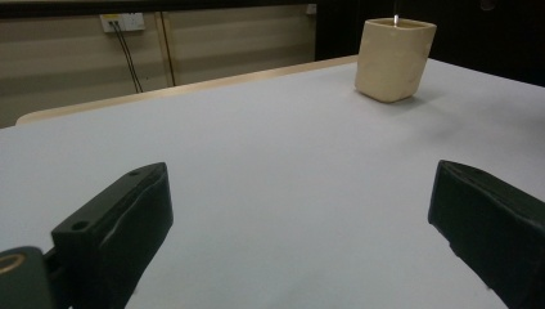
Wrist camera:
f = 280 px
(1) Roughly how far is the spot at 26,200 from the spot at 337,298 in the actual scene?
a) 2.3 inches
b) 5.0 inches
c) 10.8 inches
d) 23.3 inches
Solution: c)
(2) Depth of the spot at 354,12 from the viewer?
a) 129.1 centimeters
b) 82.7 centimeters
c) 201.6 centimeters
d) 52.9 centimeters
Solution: a)
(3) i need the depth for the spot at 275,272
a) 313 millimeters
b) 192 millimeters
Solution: b)
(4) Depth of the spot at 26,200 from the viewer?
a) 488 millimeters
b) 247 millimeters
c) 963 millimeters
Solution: b)
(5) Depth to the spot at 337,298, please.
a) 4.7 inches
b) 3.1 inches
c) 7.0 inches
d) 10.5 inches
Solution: c)
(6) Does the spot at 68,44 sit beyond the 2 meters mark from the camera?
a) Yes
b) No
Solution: b)
